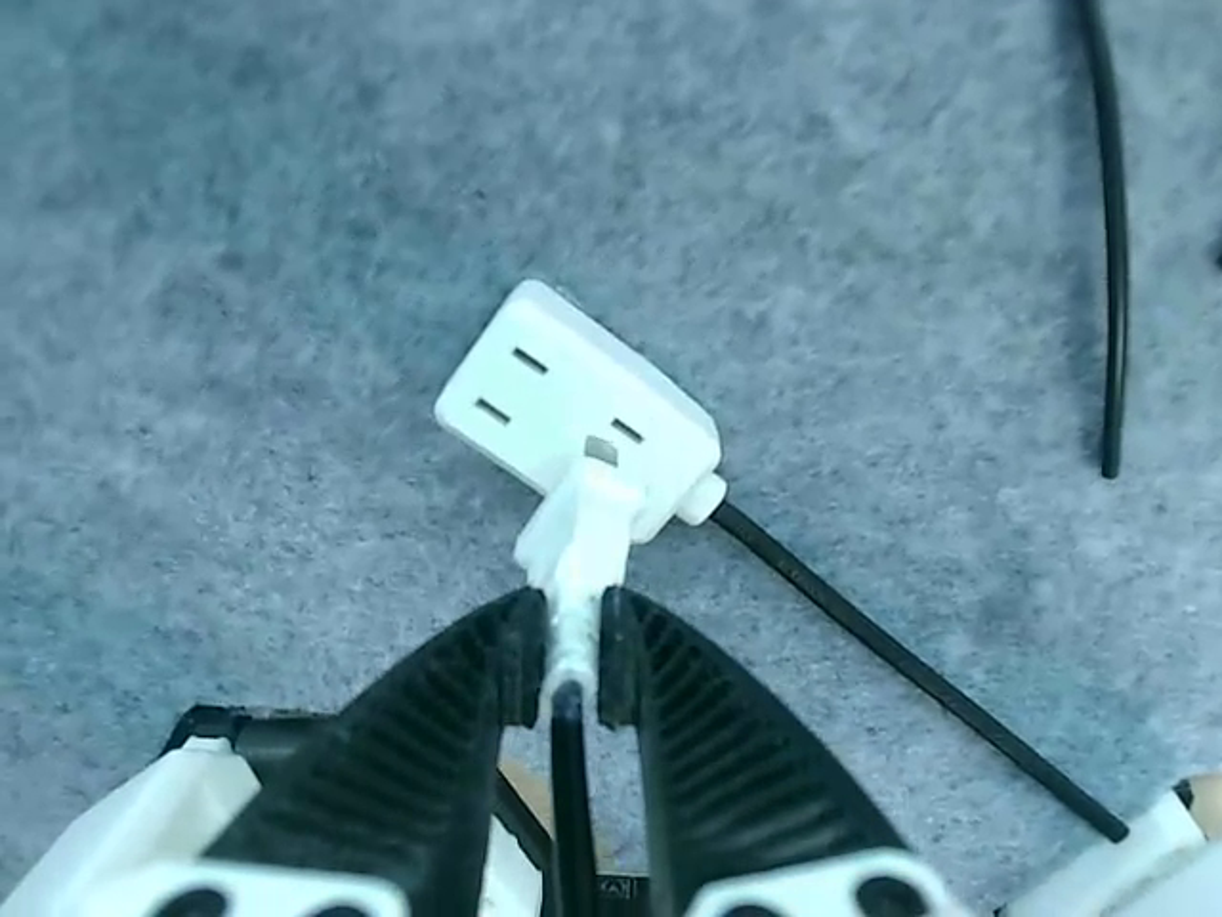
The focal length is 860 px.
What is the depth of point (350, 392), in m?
0.175
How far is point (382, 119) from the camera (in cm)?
15.4
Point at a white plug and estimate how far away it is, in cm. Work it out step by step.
Location: (545, 383)
Endpoints: (476, 342), (712, 509)
Size in pixels = √((712 - 476)² + (509 - 342)²) = 289 px
Real size ≈ 5.5 cm
Distance from the camera = focal length × real size / size in pixels = 860 × 5.5 / 289 = 16.4 cm
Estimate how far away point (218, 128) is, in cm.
15.6
